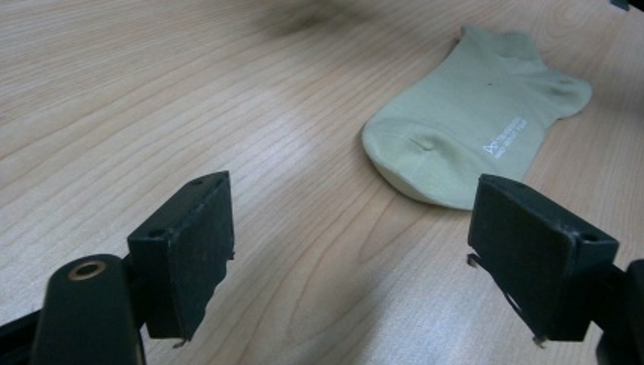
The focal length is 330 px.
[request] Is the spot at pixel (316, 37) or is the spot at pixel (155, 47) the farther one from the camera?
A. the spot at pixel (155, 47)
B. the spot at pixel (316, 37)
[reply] B. the spot at pixel (316, 37)
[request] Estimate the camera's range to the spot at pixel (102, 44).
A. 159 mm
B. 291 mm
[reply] A. 159 mm
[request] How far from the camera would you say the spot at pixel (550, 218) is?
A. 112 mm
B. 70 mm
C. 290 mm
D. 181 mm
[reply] B. 70 mm
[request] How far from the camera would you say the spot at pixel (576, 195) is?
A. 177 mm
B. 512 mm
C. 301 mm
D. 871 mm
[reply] A. 177 mm
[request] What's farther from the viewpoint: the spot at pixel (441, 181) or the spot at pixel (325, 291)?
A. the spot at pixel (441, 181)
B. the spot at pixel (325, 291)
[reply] A. the spot at pixel (441, 181)
